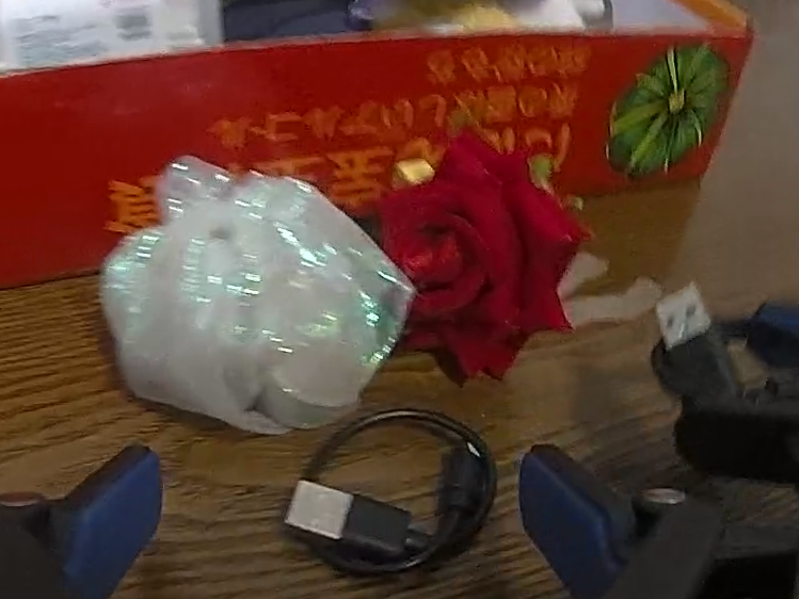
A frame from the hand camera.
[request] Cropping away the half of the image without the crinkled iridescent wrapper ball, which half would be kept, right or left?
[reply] Left
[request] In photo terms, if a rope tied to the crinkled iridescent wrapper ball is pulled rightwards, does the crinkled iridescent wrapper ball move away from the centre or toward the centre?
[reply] Toward the centre
